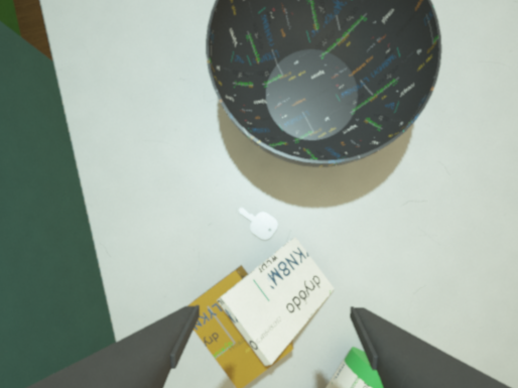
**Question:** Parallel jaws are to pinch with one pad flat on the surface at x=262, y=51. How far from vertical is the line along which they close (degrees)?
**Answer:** Approx. 50°.

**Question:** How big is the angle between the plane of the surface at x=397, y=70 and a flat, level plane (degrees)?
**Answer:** Approx. 61°.

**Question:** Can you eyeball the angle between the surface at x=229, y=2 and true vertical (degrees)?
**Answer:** Approx. 6°.

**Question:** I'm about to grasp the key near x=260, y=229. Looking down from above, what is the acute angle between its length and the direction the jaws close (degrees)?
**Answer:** Approx. 34°.

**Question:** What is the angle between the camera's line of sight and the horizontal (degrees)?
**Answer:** Approx. 82°.

